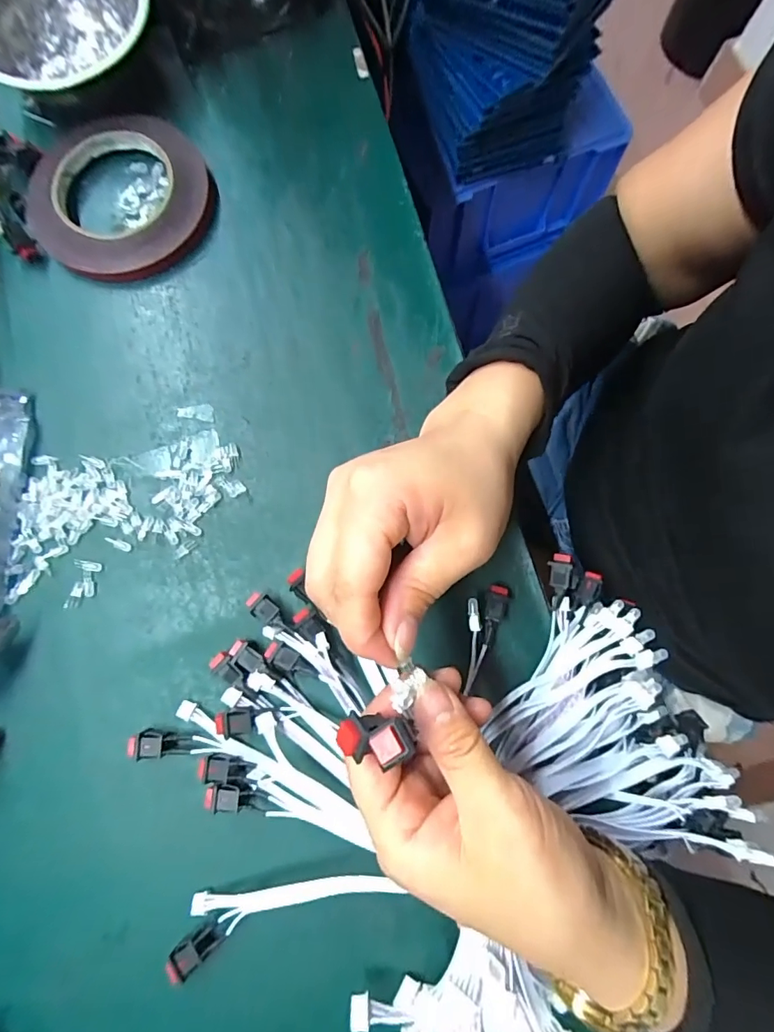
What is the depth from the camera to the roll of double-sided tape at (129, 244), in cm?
31.8
